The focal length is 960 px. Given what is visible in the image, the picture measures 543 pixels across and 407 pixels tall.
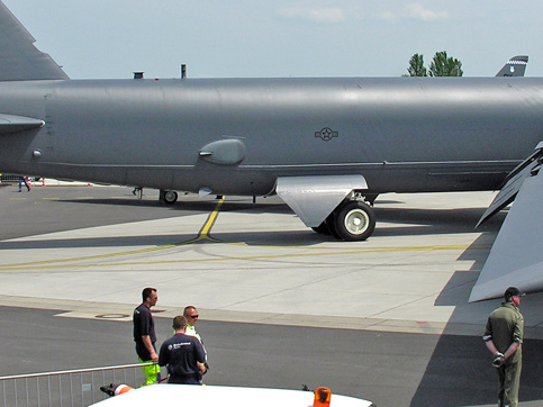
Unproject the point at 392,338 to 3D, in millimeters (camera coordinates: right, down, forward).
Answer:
(2018, 2241, 15850)

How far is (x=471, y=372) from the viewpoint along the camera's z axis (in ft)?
44.6

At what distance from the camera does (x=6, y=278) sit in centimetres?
2357

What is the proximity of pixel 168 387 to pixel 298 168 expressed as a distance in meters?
19.8

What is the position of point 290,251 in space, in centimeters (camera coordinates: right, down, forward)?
(54, 130, 2635)

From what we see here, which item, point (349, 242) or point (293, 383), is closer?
point (293, 383)

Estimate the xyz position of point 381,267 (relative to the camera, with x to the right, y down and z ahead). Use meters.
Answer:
(2.67, 1.53, 23.06)

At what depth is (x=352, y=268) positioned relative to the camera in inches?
907

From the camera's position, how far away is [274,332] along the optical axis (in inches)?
656

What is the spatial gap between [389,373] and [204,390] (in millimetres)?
6630

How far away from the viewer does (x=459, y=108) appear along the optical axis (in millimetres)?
27457

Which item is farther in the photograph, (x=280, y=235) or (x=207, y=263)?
(x=280, y=235)

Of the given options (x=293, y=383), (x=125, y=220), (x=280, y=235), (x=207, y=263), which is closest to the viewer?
(x=293, y=383)

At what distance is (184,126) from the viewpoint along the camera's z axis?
26489 millimetres

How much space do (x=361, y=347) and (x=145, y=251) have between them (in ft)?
44.0

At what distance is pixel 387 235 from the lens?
94.8 ft

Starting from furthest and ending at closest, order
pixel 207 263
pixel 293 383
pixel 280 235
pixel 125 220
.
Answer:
pixel 125 220
pixel 280 235
pixel 207 263
pixel 293 383

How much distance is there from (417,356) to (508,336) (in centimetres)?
363

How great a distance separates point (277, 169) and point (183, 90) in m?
3.42

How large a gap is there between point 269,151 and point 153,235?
6381 millimetres

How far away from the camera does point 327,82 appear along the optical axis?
27919mm

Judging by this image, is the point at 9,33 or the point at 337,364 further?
the point at 9,33

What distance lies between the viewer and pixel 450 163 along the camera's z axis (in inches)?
1085
